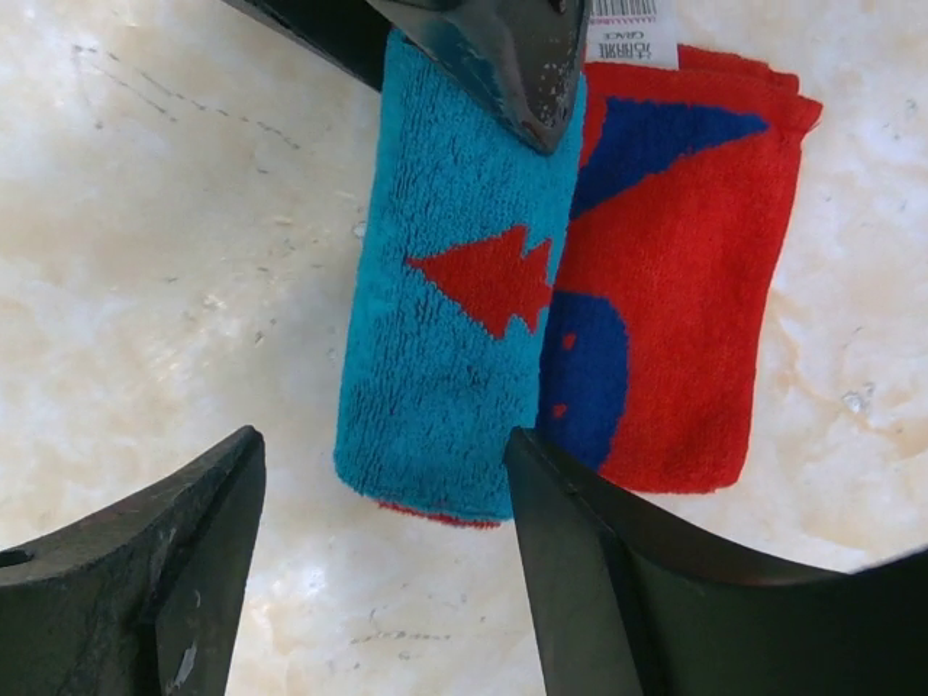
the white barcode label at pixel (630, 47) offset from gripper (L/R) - 7 centimeters to the right
